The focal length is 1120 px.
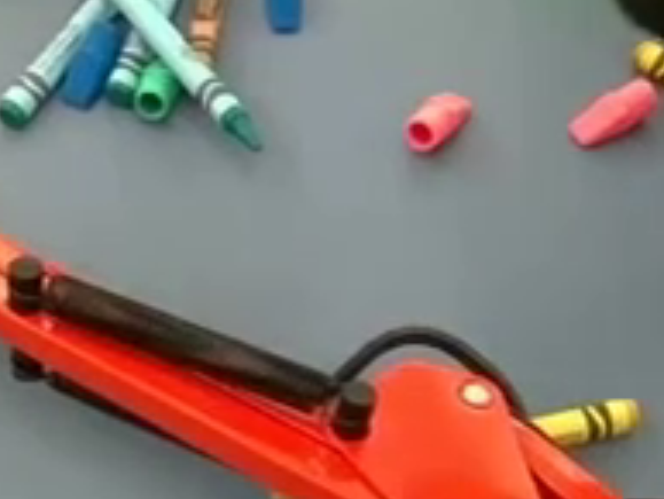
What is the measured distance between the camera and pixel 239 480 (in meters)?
0.264

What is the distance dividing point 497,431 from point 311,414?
0.131 feet

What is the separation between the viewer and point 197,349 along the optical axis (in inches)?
9.31

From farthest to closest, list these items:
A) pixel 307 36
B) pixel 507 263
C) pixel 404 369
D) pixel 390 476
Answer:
pixel 307 36 → pixel 507 263 → pixel 404 369 → pixel 390 476

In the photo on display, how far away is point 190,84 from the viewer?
0.316 m

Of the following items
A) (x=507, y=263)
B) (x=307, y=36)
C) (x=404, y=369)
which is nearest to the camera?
(x=404, y=369)

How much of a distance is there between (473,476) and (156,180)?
0.432ft

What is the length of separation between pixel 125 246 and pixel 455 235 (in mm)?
89

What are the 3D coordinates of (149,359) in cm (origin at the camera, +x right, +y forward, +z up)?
(-4.0, 24.3, -2.4)

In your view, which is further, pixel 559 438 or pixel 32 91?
pixel 32 91

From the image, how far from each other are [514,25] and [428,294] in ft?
0.336

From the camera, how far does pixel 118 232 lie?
30.2cm

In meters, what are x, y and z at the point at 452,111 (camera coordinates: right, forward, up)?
(0.033, 0.319, 0.037)

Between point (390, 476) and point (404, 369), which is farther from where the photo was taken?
point (404, 369)

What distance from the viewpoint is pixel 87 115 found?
32.4cm

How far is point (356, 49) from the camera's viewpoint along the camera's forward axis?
344 mm

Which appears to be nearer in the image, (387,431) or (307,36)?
(387,431)

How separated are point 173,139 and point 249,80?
3.1cm

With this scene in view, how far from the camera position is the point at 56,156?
0.315m

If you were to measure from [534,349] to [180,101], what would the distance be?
0.405 feet

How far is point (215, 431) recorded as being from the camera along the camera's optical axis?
0.763 feet

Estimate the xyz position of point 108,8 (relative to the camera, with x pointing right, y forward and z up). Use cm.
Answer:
(-6.5, 33.8, 6.9)

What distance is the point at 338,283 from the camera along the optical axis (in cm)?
29.7
